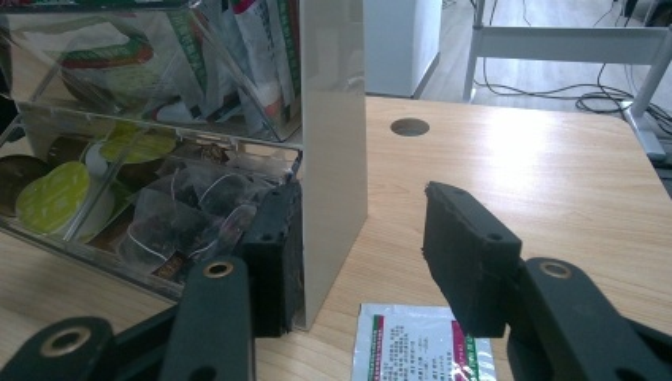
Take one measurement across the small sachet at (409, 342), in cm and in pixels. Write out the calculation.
Actual span ≈ 8.4 cm
Edges: (355, 342), (488, 342)
Apparent span = 488 - 355 = 133 px
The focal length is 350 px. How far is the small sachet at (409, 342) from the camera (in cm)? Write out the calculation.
Depth = focal length · actual span / apparent span = 350 · 8.4 / 133 = 22.1 cm
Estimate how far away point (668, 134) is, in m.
1.50
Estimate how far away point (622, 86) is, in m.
1.84
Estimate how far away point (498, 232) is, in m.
0.07
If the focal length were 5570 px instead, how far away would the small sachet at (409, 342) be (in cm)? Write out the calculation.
Depth = focal length · actual span / apparent span = 5570 · 8.4 / 133 = 351.8 cm
